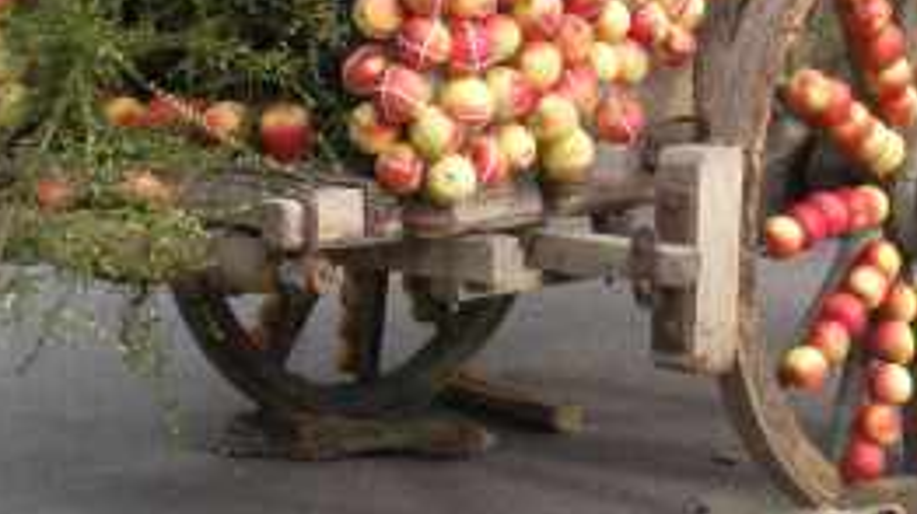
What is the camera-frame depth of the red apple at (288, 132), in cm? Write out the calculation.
Opposite edges: (285, 102), (285, 162)
Physical size across the line of sight ≈ 9.2 cm
Apparent size = 162 - 102 = 60 px
Focal length ≈ 3270 px
Distance from the camera = focal length * physical size / apparent size = 3270 * 9.2 / 60 = 501.4 cm
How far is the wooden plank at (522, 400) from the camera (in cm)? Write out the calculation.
Opposite edges: (446, 386), (584, 425)
Physical size across the line of sight ≈ 27.9 cm
Apparent size = sqrt((584 - 446)^2 + (425 - 386)^2) = 143 px
Distance from the camera = focal length * physical size / apparent size = 3270 * 27.9 / 143 = 638.0 cm
